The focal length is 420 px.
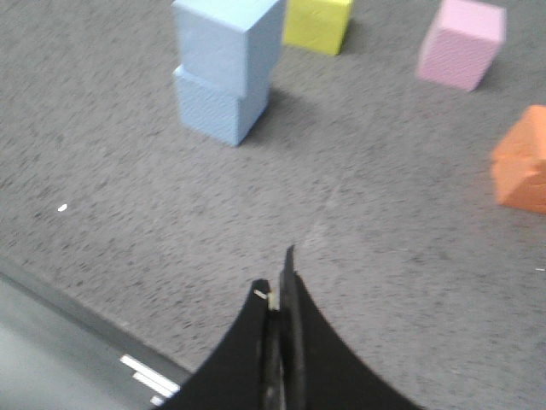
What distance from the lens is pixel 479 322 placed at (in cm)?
30.0

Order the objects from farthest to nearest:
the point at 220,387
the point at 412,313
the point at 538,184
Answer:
the point at 538,184, the point at 412,313, the point at 220,387

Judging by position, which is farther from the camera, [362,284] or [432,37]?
[432,37]

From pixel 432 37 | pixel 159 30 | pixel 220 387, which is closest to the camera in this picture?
pixel 220 387

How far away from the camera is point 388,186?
1.200 feet

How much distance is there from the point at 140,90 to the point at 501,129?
0.36m

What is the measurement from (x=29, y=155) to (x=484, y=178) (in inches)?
15.55

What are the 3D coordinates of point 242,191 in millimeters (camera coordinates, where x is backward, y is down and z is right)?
(-351, -3, -23)

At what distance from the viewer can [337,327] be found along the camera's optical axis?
0.29m

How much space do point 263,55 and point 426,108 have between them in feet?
0.64

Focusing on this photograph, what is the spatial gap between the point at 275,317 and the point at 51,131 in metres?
0.35

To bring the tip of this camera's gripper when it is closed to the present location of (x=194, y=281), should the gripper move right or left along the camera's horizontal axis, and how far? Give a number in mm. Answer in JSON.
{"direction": "left", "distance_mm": 57}

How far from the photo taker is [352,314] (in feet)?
0.97

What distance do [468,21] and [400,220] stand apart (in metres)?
0.22

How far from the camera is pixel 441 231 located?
0.34 m

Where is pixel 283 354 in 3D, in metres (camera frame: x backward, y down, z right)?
(-0.099, 0.037, 0.003)

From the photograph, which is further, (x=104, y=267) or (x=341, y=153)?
(x=341, y=153)

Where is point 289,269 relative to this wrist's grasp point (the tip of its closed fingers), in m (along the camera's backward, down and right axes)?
(-0.001, -0.011, 0.002)

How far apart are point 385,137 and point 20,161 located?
1.057ft

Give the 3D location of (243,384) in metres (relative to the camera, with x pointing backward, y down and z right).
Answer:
(-0.068, 0.030, -0.004)

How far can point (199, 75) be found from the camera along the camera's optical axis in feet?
1.09

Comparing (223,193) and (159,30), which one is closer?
(223,193)

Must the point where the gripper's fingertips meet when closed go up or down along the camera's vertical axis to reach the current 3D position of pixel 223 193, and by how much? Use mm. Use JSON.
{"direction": "up", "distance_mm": 33}

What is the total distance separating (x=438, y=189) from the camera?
1.209ft

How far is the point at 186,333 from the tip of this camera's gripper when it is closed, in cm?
18.4

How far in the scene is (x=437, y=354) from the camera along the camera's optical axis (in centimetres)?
28.4

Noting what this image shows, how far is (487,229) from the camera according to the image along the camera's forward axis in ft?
1.14
